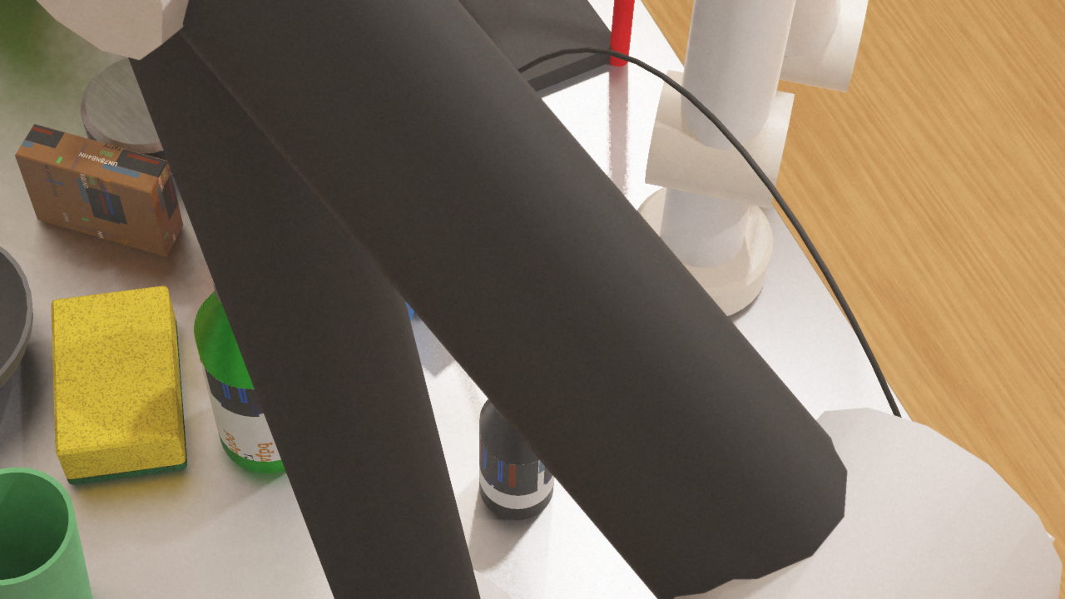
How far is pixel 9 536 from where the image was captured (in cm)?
97.8

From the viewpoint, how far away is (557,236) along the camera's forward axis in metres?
0.461

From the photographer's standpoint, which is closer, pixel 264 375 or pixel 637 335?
pixel 637 335

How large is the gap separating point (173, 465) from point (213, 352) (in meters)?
0.123

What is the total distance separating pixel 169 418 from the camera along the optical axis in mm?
1042

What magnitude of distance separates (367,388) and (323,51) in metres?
0.214

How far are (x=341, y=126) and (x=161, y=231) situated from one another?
691 mm

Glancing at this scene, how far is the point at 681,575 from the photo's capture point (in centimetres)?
46.5

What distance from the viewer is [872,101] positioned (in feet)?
7.399

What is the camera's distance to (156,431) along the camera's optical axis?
40.81 inches

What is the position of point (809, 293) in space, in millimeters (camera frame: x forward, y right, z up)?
(1149, 179, 4)

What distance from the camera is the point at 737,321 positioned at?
113.6 centimetres

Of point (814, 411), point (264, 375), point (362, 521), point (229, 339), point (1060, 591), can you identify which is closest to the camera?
point (264, 375)

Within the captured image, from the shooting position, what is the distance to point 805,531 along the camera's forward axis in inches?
18.01

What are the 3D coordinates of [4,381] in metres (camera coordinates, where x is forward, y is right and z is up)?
(1.059, -0.313, -0.049)

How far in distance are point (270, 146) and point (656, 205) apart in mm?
614

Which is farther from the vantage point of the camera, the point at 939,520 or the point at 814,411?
the point at 814,411
